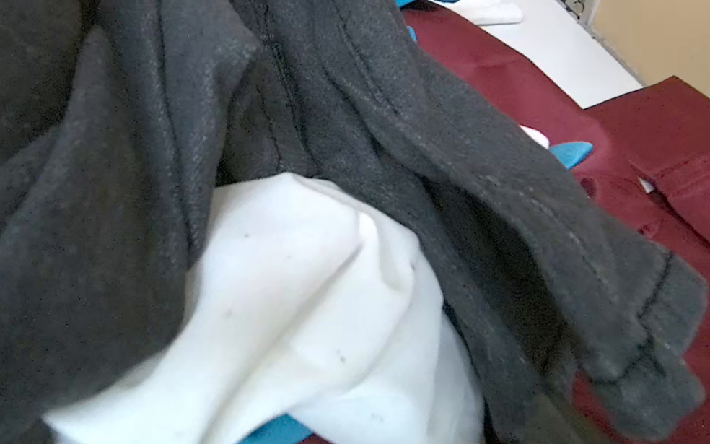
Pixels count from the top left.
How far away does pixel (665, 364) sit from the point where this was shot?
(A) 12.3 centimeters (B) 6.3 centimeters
(A) 12.3 centimeters
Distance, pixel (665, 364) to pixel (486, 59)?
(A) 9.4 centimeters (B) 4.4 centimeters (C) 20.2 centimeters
(C) 20.2 centimeters
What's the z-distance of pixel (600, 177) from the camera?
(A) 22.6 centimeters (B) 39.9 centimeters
(A) 22.6 centimeters
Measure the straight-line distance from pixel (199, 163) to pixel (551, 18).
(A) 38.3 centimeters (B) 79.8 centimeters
(A) 38.3 centimeters
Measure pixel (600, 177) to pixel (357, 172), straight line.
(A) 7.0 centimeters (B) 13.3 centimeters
(B) 13.3 centimeters
